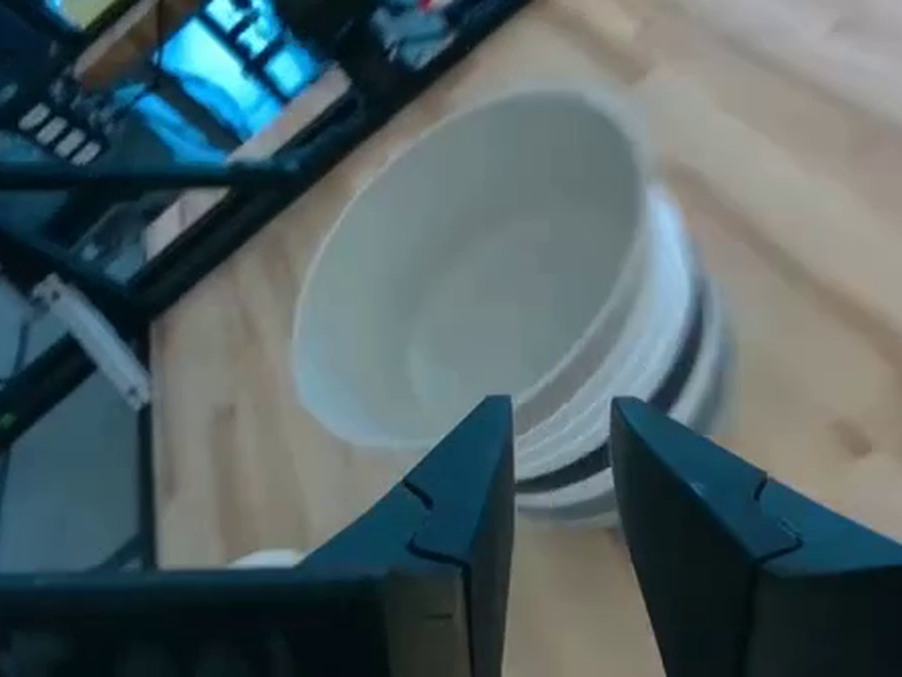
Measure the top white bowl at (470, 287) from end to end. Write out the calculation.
Actual size ≈ 16.5 cm
Edge pixels: (331, 429), (630, 130)
Size in the image = √((630 − 331)² + (429 − 130)²) = 423 px
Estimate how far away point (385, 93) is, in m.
0.655
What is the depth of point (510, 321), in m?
0.317
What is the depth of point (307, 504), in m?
0.458
